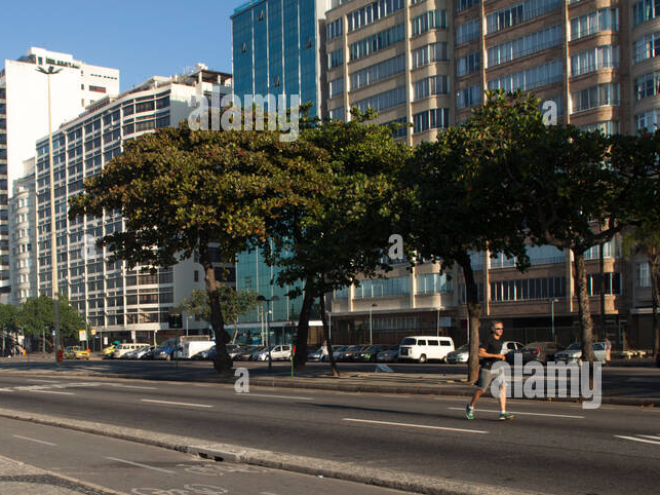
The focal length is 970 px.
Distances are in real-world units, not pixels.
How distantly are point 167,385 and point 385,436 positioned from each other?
74.3 ft

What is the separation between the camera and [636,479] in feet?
38.7

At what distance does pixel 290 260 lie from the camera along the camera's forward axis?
4361 centimetres

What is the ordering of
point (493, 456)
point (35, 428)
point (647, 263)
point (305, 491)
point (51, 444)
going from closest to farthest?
1. point (305, 491)
2. point (493, 456)
3. point (51, 444)
4. point (35, 428)
5. point (647, 263)

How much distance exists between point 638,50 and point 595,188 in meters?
45.5

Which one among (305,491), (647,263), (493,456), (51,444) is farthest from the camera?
(647,263)

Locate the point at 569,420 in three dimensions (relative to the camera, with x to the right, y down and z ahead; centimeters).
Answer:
(445, 321, 1906)

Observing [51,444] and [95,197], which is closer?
[51,444]

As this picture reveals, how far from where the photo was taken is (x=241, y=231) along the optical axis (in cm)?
4299

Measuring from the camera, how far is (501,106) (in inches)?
1293

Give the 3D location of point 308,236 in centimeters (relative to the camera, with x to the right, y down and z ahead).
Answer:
(-99, -50, 4346)

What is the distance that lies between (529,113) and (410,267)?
26.8 feet

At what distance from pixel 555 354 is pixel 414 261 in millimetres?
20860

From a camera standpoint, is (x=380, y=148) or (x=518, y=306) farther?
(x=518, y=306)

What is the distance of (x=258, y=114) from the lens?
5141cm

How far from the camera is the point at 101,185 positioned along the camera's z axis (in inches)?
1819

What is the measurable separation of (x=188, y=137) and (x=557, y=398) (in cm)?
2560

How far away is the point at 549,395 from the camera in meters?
26.2

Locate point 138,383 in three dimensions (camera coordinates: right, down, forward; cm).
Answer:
(-801, 565, 4047)

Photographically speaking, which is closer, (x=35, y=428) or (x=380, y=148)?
(x=35, y=428)

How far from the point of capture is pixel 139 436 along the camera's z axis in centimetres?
1723

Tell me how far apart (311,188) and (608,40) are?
121 ft

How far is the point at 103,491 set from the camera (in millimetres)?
11287
